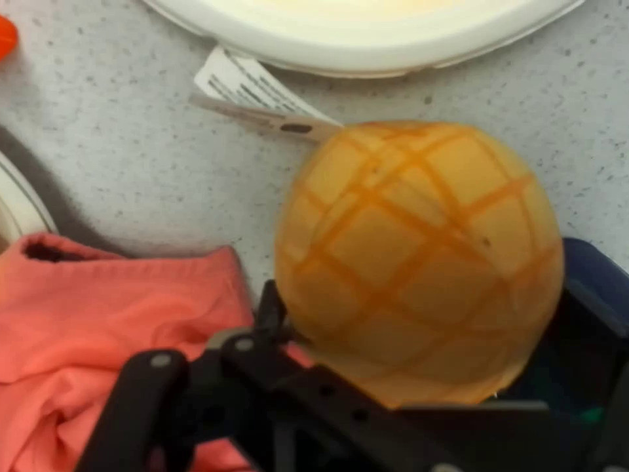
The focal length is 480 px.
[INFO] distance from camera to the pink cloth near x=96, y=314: 20.2 cm
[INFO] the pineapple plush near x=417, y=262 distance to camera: 11.7 cm
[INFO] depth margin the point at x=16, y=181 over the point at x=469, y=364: 3.5 cm
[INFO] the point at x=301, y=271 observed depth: 12.9 cm
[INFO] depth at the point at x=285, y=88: 15.8 cm
